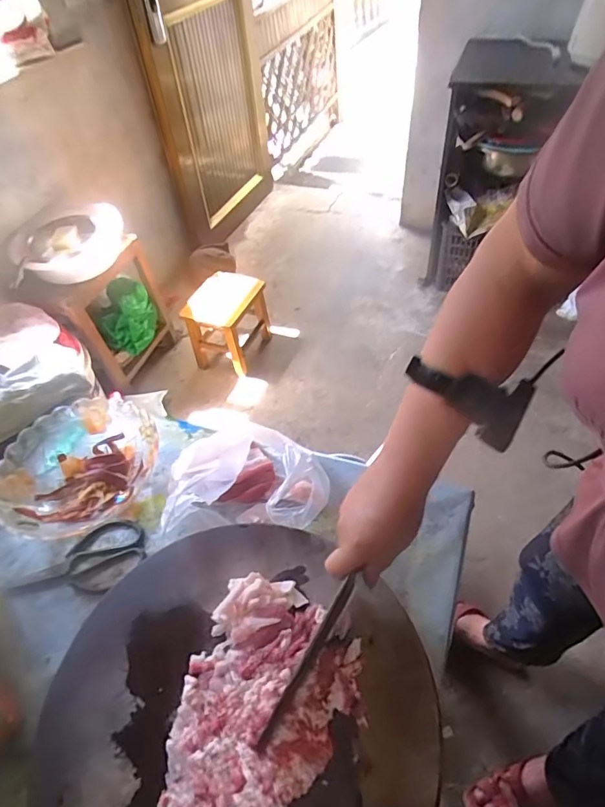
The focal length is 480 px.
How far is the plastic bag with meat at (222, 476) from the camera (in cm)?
61.3
